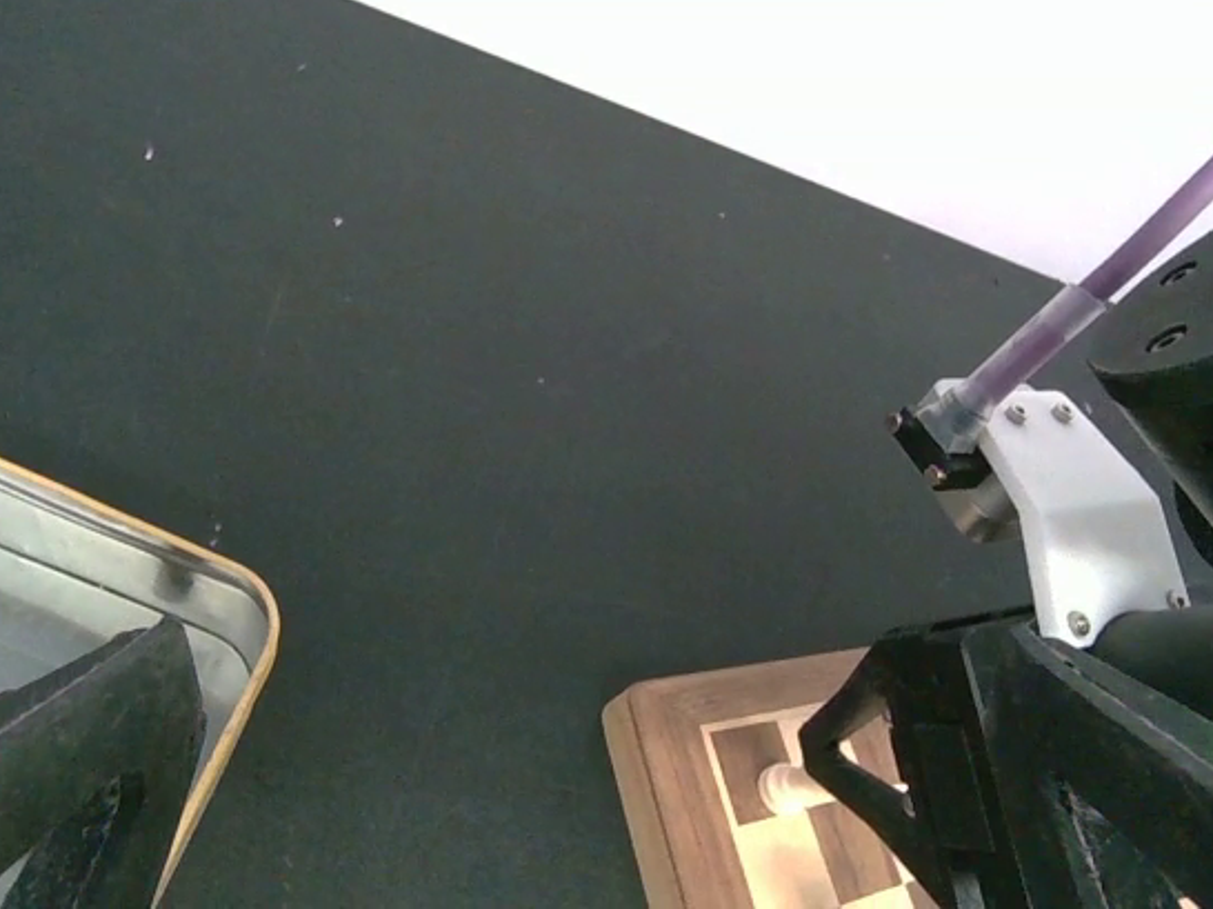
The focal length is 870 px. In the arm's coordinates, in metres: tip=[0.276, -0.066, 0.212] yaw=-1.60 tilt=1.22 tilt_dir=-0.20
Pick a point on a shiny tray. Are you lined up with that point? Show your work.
Shiny tray: at (7, 574)
Spot straight below the gripper: below the image
Error right in the image ≈ -0.105 m
Error up in the image ≈ 0.091 m
Image right, in the arm's axes = (cos(yaw), sin(yaw)) = (cos(-1.60), sin(-1.60)) = (-0.029, -1.000)
Image up, in the arm's axes = (-sin(yaw), cos(yaw)) = (1.000, -0.029)
Move = error right · image right + error up · image up = -0.105 · (-0.029, -1.000) + 0.091 · (1.000, -0.029) = (0.094, 0.102) m
Target = tip + move = (0.276, -0.066) + (0.094, 0.102) = (0.370, 0.036) m
Length of the move = √(0.094² + 0.102²) = 0.139 m
Lined up (within 0.02 m)? 0.139 ≥ 0.02, so no
